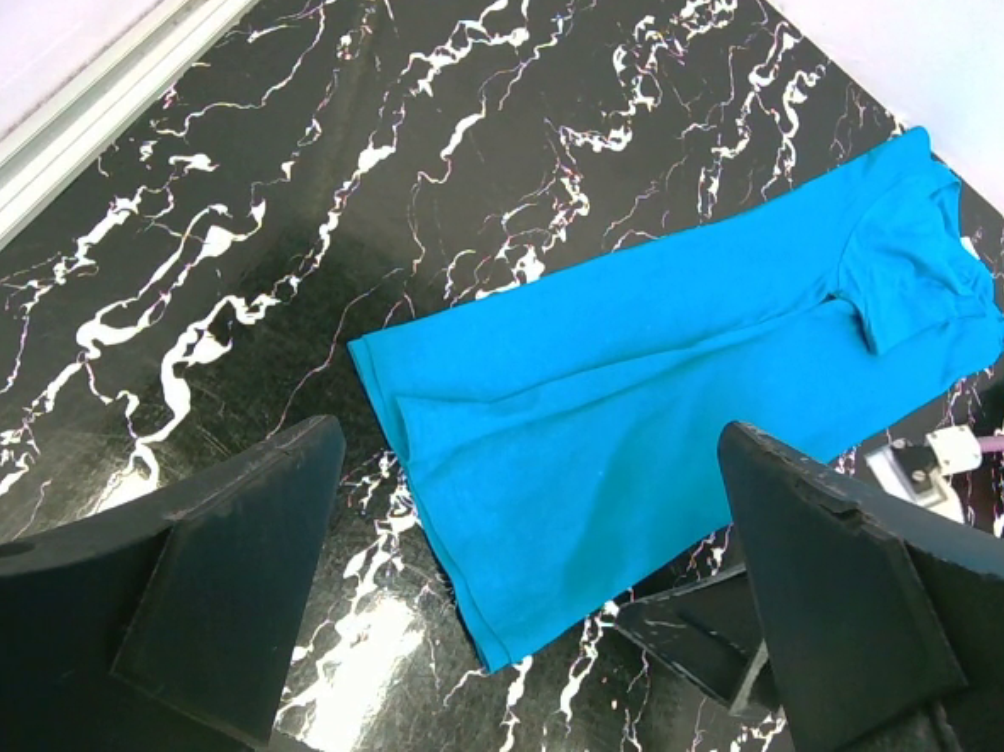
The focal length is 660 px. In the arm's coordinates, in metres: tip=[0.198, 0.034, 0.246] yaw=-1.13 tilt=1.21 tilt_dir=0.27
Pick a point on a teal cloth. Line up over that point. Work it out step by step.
Teal cloth: at (554, 411)
Going straight down, the gripper lands at: (351, 505)
Error right in the image ≈ 0.119 m
Error up in the image ≈ 0.063 m
Image right, in the arm's axes = (cos(yaw), sin(yaw)) = (cos(-1.13), sin(-1.13)) = (0.427, -0.904)
Image up, in the arm's axes = (-sin(yaw), cos(yaw)) = (0.904, 0.427)
Move = error right × image right + error up × image up = 0.119 × (0.427, -0.904) + 0.063 × (0.904, 0.427) = (0.108, -0.081) m
Goal = tip + move = (0.198, 0.034) + (0.108, -0.081) = (0.306, -0.047) m
Length of the move = √(0.108² + (-0.081)²) = 0.135 m
Lined up to begin with (within 0.02 m)? 0.135 ≥ 0.02, so no
